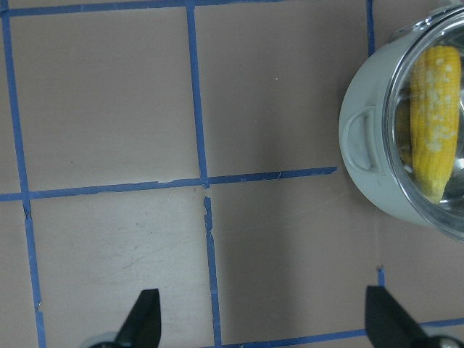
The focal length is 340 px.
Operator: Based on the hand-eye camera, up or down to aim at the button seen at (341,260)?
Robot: Not in the image
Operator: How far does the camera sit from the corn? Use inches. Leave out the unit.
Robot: 14.9
